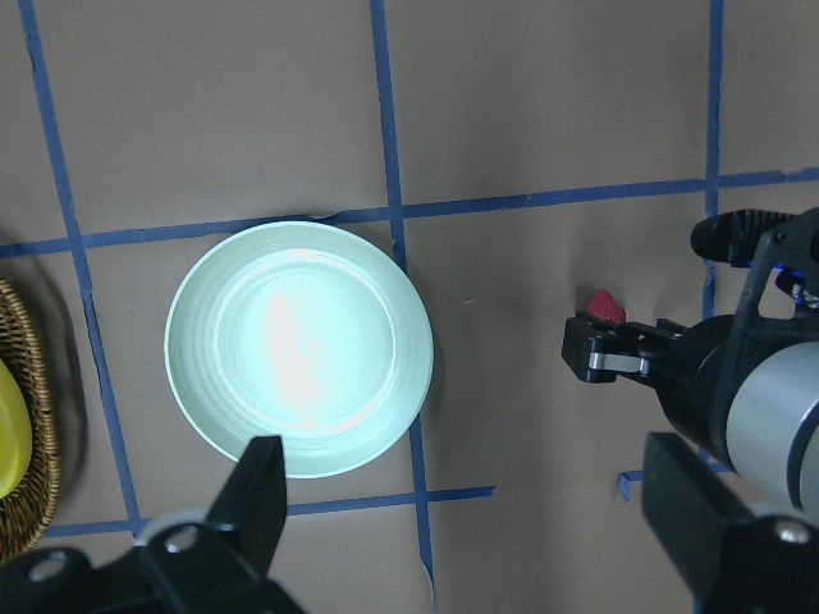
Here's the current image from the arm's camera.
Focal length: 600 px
The plate @ (x=300, y=335) lies roughly 32.0 cm from the fingertips.
